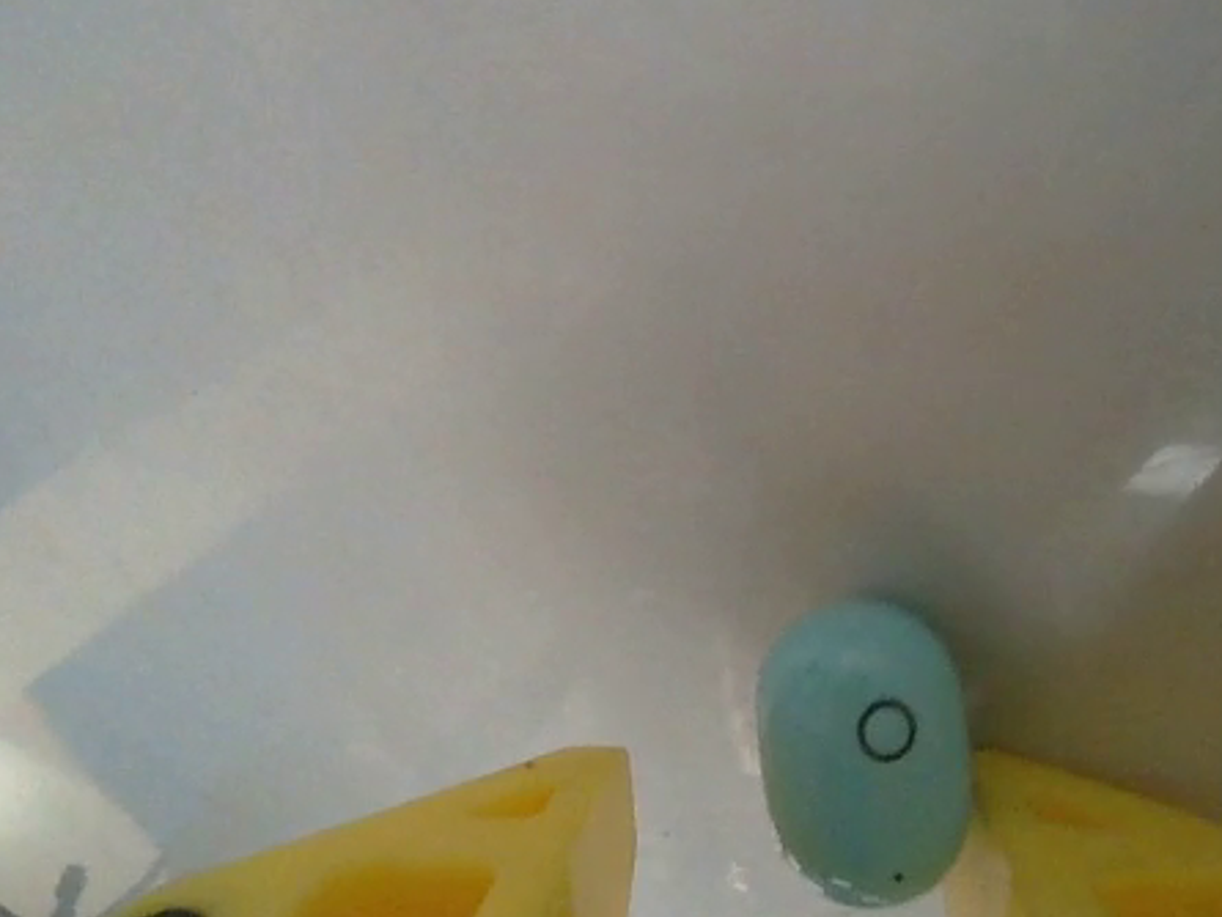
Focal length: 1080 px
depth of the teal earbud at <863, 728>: 8 cm.
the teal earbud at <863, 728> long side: 2 cm.
